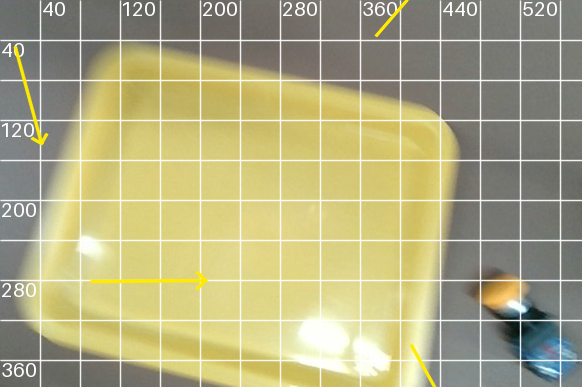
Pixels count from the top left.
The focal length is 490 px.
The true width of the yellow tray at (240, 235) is thirty-five centimetres.
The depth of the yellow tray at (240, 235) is forty-three centimetres.
